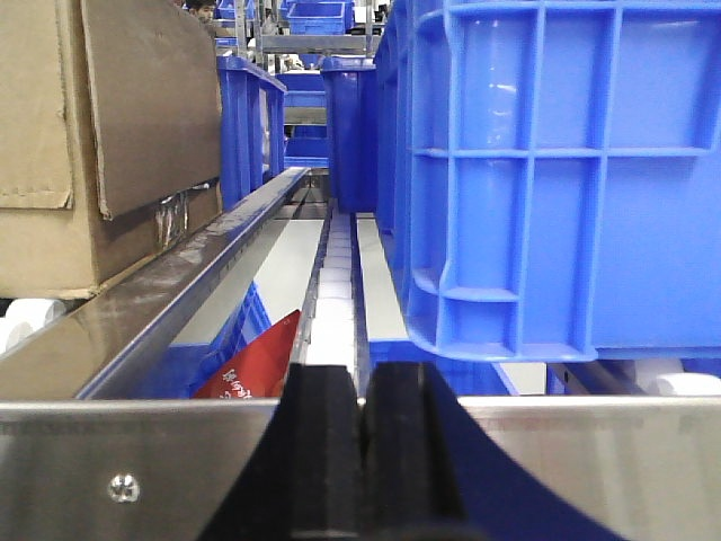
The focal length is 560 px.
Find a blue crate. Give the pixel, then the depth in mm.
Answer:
(564, 170), 215 mm

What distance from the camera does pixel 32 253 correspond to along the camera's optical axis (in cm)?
30.8

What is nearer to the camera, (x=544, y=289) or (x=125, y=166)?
(x=544, y=289)

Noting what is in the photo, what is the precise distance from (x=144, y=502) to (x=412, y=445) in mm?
118

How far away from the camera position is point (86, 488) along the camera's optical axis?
0.546 feet

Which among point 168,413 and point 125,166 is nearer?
point 168,413

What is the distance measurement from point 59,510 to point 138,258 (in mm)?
221

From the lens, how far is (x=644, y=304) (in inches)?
9.07

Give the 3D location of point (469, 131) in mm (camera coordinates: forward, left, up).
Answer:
(213, -42, 47)

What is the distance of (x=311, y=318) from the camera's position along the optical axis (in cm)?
30.8

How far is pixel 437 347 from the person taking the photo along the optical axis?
0.236 m

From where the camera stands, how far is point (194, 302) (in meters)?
0.322

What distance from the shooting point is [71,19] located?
0.287m

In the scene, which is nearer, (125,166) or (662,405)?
(662,405)

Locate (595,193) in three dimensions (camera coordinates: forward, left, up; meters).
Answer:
(0.214, -0.089, 0.023)

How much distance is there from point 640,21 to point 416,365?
6.57 inches

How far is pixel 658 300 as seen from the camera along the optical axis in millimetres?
230

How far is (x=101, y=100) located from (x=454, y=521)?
0.312m
